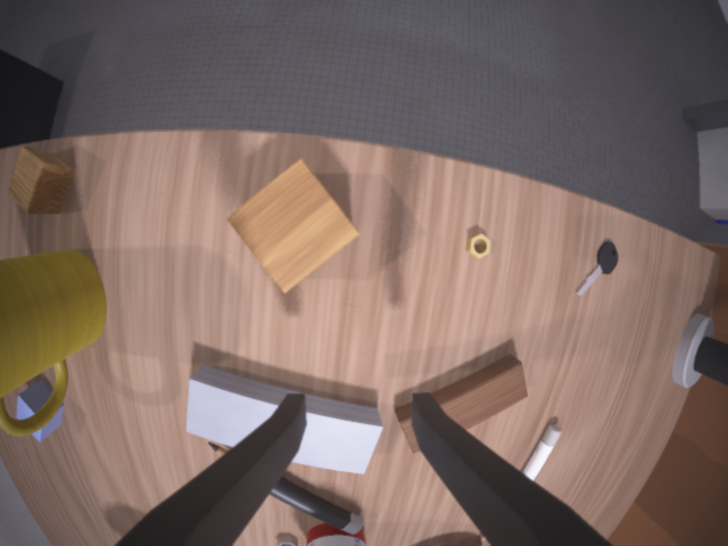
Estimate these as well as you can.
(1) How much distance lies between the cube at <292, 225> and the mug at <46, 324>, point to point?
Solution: Around 5.6 in.
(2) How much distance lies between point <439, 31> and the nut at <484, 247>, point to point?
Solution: Around 46.4 in.
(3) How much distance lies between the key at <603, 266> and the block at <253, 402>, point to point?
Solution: Around 10.1 in.
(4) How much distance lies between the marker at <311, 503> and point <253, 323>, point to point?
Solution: Around 5.4 in.
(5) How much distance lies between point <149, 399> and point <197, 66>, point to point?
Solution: Around 45.1 in.
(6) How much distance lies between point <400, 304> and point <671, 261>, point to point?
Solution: Around 11.3 in.
